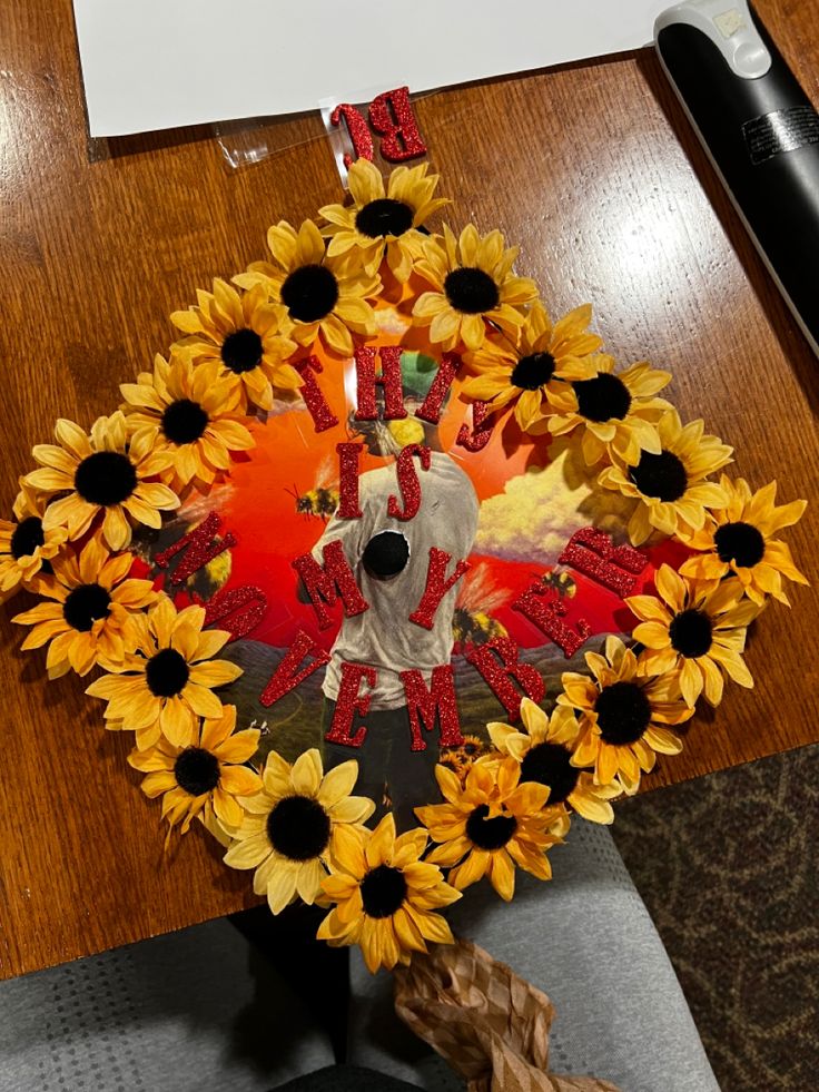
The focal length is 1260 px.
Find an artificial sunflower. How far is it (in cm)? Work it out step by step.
Location: (298, 827)
Edge pixels: (258, 894), (349, 760)
Apparent size = sqrt((349 - 258)**2 + (894 - 760)**2) = 162 px
True size ~ 7.4 cm
Depth = focal length * true size / apparent size = 1260 * 7.4 / 162 = 57.6 cm
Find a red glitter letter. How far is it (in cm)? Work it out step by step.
Location: (329, 582)
Edge pixels: (308, 553), (347, 617)
Apparent size = sqrt((347 - 308)**2 + (617 - 553)**2) = 75 px
True size ~ 3.6 cm
Depth = focal length * true size / apparent size = 1260 * 3.6 / 75 = 60.5 cm
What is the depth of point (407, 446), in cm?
60.9
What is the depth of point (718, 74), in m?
0.62
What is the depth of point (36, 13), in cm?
65.8
